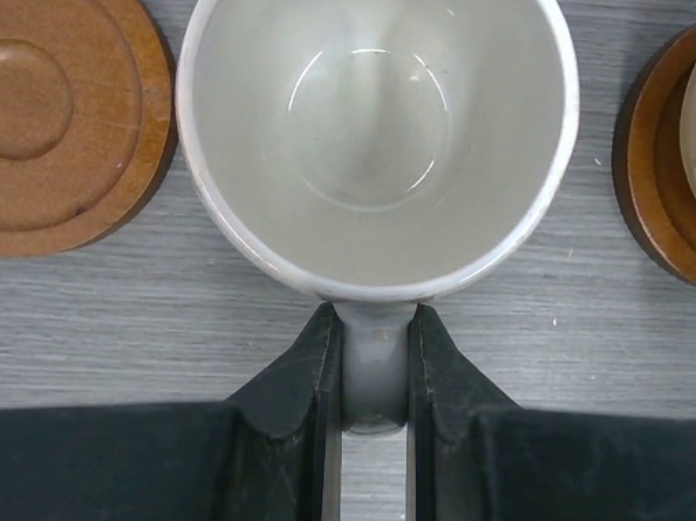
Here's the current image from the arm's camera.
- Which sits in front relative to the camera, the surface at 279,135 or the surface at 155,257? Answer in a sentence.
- Of the surface at 279,135 and the surface at 155,257, the lower depth value goes to the surface at 279,135.
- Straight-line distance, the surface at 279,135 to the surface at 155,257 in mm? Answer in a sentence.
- The 3D distance between the surface at 279,135 and the surface at 155,257 comes to 84 mm.
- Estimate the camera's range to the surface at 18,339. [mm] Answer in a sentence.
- The depth of the surface at 18,339 is 206 mm.
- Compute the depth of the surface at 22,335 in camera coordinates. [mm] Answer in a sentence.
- The distance from the camera to the surface at 22,335 is 205 mm.
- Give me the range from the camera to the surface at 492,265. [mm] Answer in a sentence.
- From the viewpoint of this photo, the surface at 492,265 is 107 mm away.
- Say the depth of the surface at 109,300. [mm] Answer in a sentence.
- From where the picture was taken, the surface at 109,300 is about 204 mm away.
